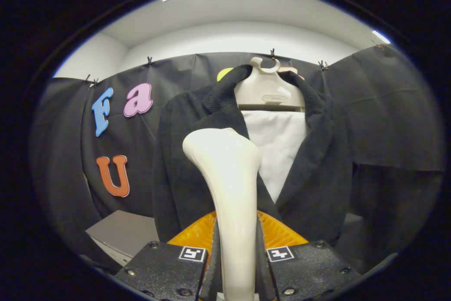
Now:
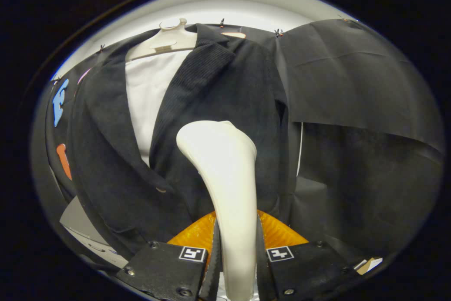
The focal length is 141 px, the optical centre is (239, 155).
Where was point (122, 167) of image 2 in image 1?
hidden
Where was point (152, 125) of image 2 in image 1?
[281, 187]
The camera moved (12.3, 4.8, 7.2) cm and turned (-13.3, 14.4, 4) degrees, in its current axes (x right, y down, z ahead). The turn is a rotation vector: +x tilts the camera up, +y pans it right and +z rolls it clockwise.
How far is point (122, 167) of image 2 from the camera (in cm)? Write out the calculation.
Match in image 1: hidden, so can't triangulate
Estimated depth ≈ 13.5 cm
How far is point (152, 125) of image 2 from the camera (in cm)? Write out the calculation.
Match in image 1: (281, 187)
Lens distortion: too large to triangulate
Estimated depth ≈ 15.1 cm
